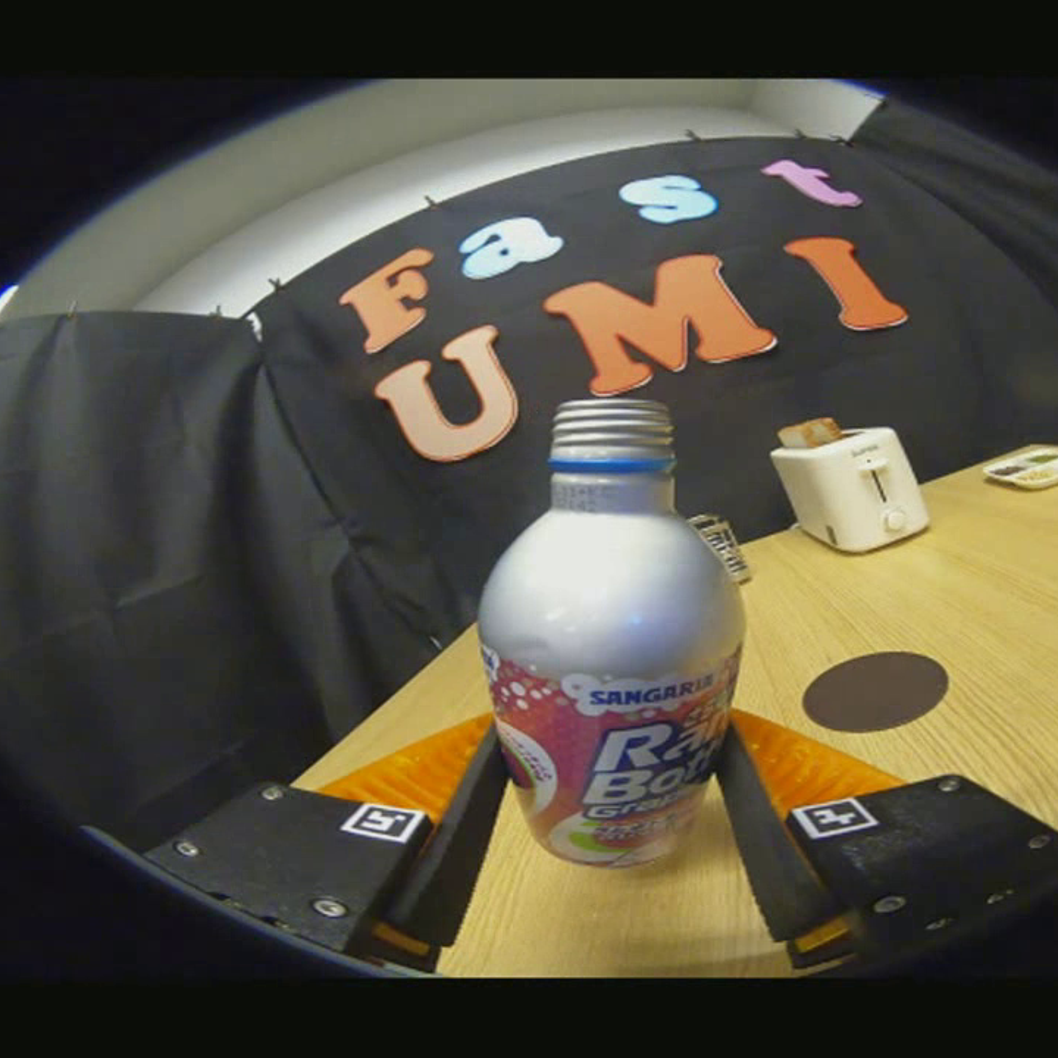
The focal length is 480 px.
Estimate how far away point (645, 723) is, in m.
0.10
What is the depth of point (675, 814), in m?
0.12
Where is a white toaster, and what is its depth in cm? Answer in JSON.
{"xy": [848, 479], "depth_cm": 48.6}
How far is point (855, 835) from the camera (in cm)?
6.1
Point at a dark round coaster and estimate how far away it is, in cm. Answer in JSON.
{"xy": [873, 692], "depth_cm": 26.7}
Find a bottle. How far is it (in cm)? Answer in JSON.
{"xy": [613, 619], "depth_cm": 9.3}
